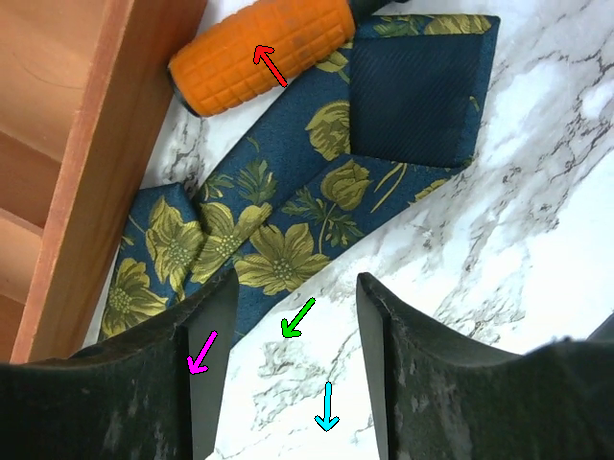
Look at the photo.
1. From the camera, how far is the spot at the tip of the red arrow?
around 122 mm
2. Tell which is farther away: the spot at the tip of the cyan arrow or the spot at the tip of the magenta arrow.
the spot at the tip of the cyan arrow
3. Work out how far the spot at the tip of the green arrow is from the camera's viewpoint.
around 189 mm
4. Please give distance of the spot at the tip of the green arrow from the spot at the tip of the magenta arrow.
around 102 mm
